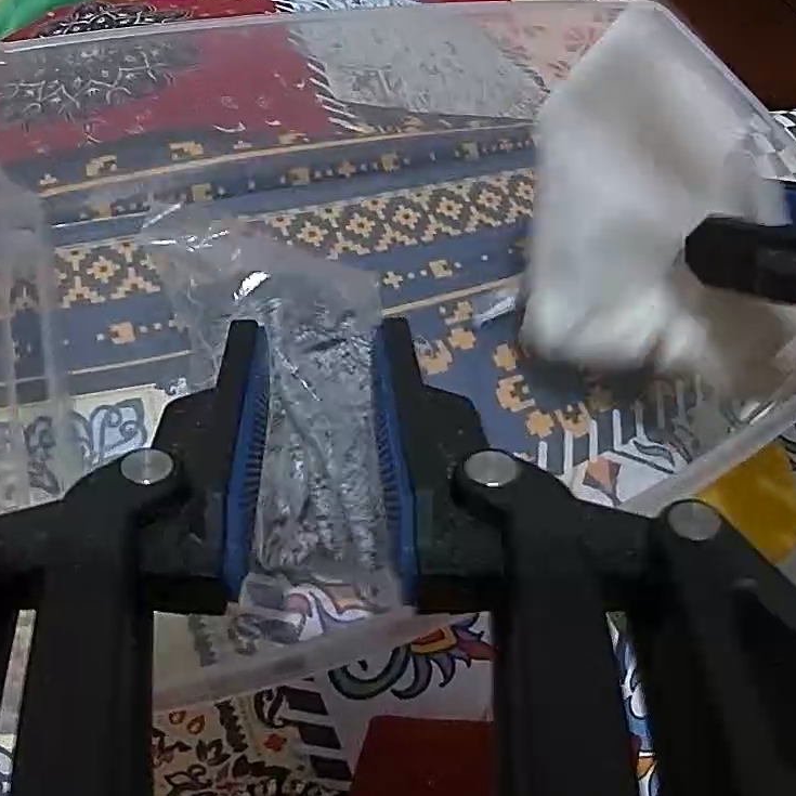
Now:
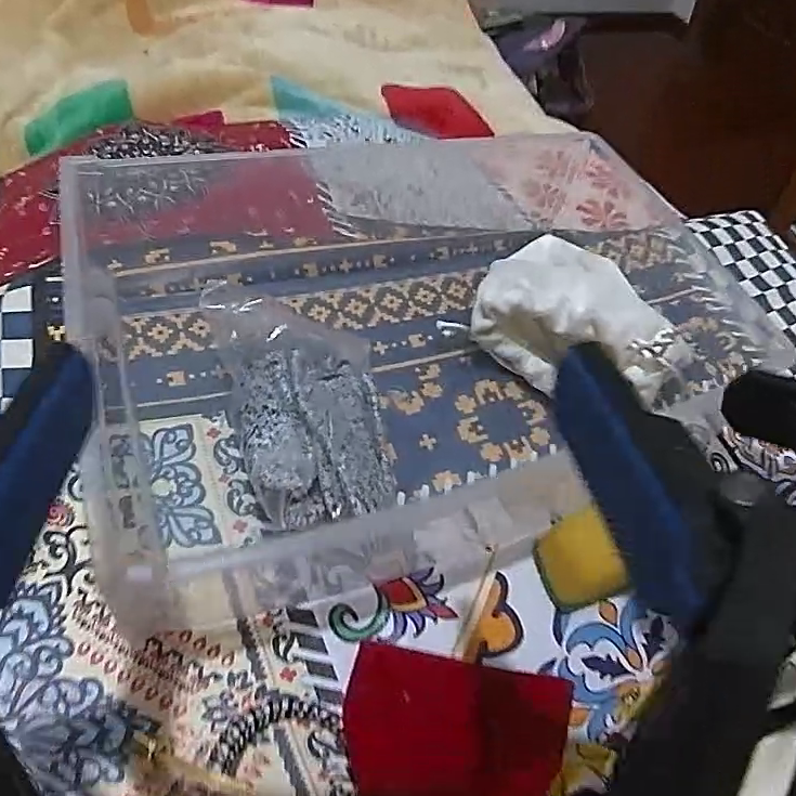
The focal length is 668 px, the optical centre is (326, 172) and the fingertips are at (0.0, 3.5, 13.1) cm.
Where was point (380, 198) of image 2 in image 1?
[388, 80]
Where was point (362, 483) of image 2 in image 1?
[372, 506]
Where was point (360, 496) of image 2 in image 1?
[369, 525]
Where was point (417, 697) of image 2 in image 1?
[442, 781]
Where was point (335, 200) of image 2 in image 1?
[332, 84]
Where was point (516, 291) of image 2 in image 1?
[566, 193]
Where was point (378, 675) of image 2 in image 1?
[392, 755]
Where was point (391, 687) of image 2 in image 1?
[410, 770]
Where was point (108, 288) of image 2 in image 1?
[33, 213]
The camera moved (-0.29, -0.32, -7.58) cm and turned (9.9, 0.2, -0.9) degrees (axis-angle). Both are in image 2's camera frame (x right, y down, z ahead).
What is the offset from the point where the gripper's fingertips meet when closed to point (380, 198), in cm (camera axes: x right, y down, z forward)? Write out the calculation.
Same point in image 1: (388, 80)
Lens distortion: small
Corrected for the turn = (388, 80) rotated by (-9.9, -0.2, 0.9) degrees = (386, 197)
Disparity in x = 386 − 380 = 6 px, too small to triangulate
Estimated depth ≈ 31.1 cm
Right of the camera = (x − centre x) × depth / focal length = (380 − 326) × 31.1 / 668 = 2.5 cm
Down from the camera = (y − centre y) × depth / focal length = (198 − 172) × 31.1 / 668 = 1.2 cm
Offset = (right, down, depth) − fingertips = (2.5, 1.2, 31.1) − (0.0, 3.5, 13.1) = (2.5, -2.3, 18.0) cm
Is that point where the fingertips would close? no
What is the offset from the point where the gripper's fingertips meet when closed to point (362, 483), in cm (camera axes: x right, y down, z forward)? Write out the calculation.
Same point in image 1: (372, 506)
Lens distortion: noticeable, but triangulation still works here
Corrected for the turn = (372, 506) rotated by (-9.9, -0.2, 0.9) degrees = (368, 666)
Disparity in y = 666 − 483 = 183 px
Pixels from centre = 666 − 172 = 494 px
Depth = (focal length × move down − pixels from centre × move ahead) / disparity = (668 × (-0.32) − 494 × (-7.58)) / 183 = (-213.76 − (-3744.52)) / 183 = 3530.76 / 183 = 19.3 cm
Right of the camera ≈ 1.1 cm
Down from the camera ≈ 9.7 cm
Offset = (right, down, depth) − fingertips = (1.1, 9.7, 19.3) − (0.0, 3.5, 13.1) = (1.1, 6.2, 6.2) cm
Is that point where the fingertips would close? no
